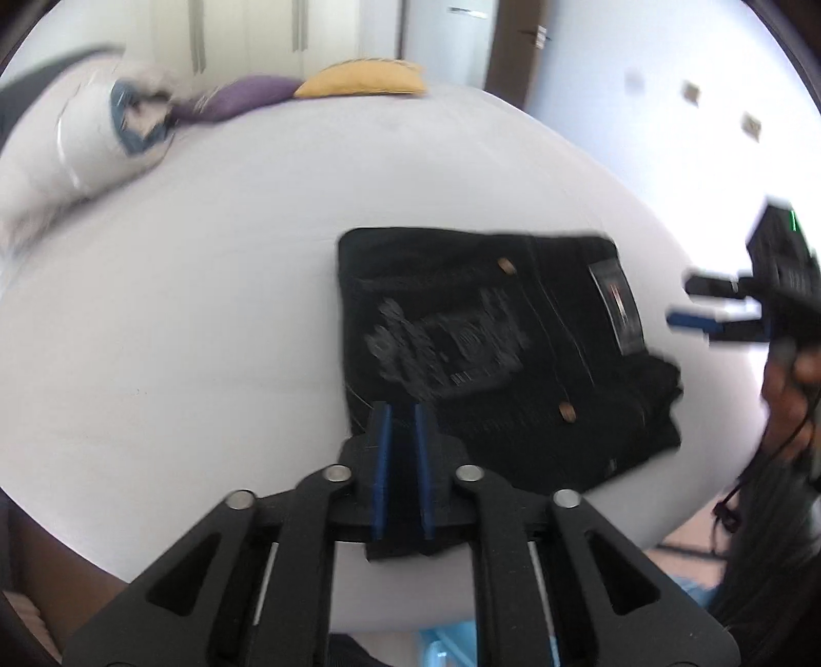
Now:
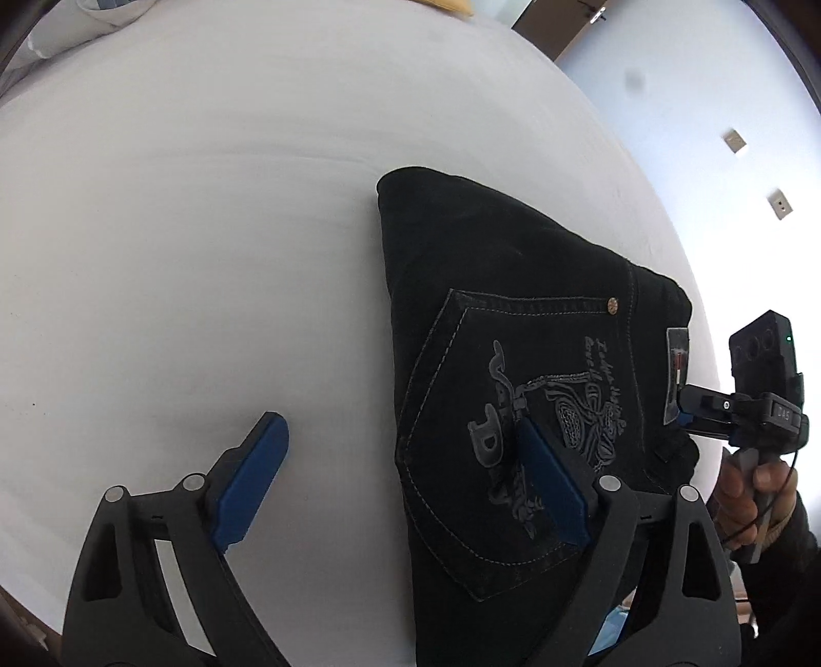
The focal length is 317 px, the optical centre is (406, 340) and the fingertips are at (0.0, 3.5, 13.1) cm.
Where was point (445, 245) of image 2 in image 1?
[361, 261]
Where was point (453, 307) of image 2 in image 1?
[360, 285]
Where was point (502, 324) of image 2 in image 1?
[399, 292]
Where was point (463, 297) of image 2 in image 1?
[367, 282]
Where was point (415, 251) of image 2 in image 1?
[345, 272]
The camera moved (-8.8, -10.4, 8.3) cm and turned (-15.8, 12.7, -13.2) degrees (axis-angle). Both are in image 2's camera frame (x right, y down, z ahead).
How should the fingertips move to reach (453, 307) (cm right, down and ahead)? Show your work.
In image 1: (360, 285)
Lens distortion: small
Without the rotation = (360, 285) rotated by (15.8, -12.7, 13.2) degrees = (304, 162)
Shift in x = 304 - 453 = -149 px
Pixels from centre = 304 - 406 = -102 px
Depth = (focal length * move right - pixels from centre * move ahead) / shift = (317 * (-8.8) - (-102) * 8.3) / (-149) = (-2789.6 - (-846.6)) / (-149) = -1943 / (-149) = 13.0 cm
Right of the camera = (x - centre x) * depth / focal length = (453 - 406) * 13.0 / 317 = 1.9 cm
Down from the camera = (y - centre y) * depth / focal length = (307 - 340) * 13.0 / 317 = -1.4 cm
From the fingertips = (right, down, depth) - fingertips = (1.9, -1.4, 13.0) - (0.0, 3.5, 13.1) = (1.9, -4.9, -0.1) cm
Is that point where the fingertips would close? no
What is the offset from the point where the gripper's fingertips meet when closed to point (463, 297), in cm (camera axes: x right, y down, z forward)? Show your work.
In image 1: (367, 282)
Lens distortion: small
Without the rotation = (367, 282) rotated by (15.8, -12.7, 13.2) degrees = (313, 161)
Shift in x = 313 - 463 = -150 px
Pixels from centre = 313 - 406 = -93 px
Depth = (focal length * move right - pixels from centre * move ahead) / shift = (317 * (-8.8) - (-93) * 8.3) / (-150) = (-2789.6 - (-771.9)) / (-150) = -2017.7 / (-150) = 13.5 cm
Right of the camera = (x - centre x) * depth / focal length = (463 - 406) * 13.5 / 317 = 2.4 cm
Down from the camera = (y - centre y) * depth / focal length = (297 - 340) * 13.5 / 317 = -1.8 cm
From the fingertips = (right, down, depth) - fingertips = (2.4, -1.8, 13.5) - (0.0, 3.5, 13.1) = (2.4, -5.3, 0.4) cm
Is that point where the fingertips would close? no
